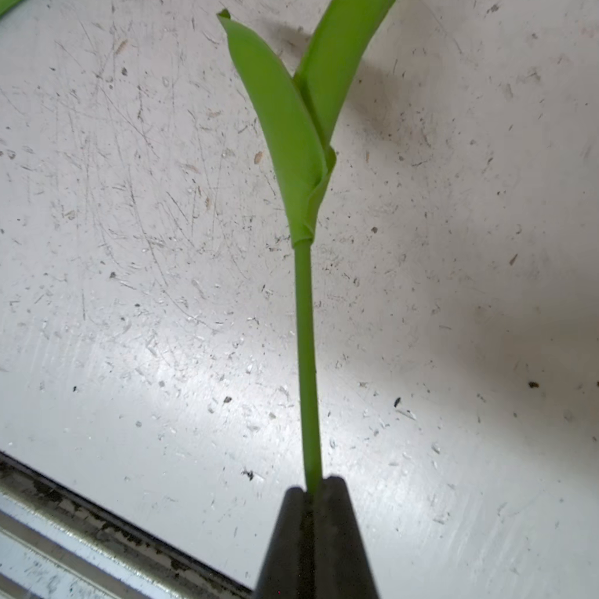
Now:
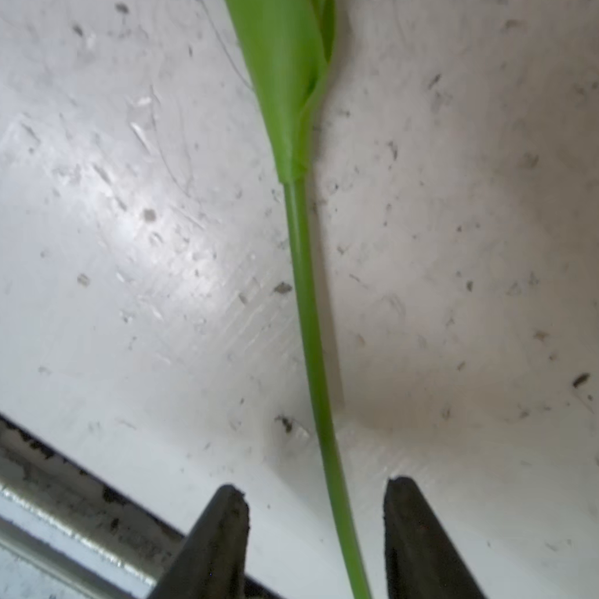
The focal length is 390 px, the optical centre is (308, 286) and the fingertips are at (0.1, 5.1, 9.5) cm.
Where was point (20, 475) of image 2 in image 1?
[123, 552]
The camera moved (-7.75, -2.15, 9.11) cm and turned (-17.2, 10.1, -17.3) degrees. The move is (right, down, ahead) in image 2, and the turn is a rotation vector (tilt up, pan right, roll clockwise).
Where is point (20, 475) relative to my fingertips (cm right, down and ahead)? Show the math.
Same point in image 1: (123, 552)
Lens distortion: small, but non-square pixels can throw off triangulation
Estimated depth ≈ 11.9 cm
Right of the camera ≈ -8.9 cm
Down from the camera ≈ 5.4 cm
From the fingertips = (right, down, depth) − fingertips = (-8.9, 5.4, 11.9) − (0.1, 5.1, 9.5) = (-9.0, 0.3, 2.4) cm
Would closing now pinch that exact spot? no
